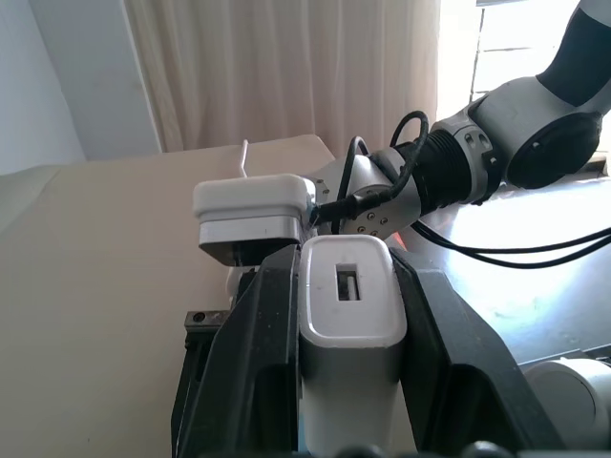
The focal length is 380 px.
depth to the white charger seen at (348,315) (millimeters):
77
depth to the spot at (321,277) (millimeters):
87
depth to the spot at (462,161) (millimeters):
244
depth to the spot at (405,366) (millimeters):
75
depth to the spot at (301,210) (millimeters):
151
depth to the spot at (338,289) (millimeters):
85
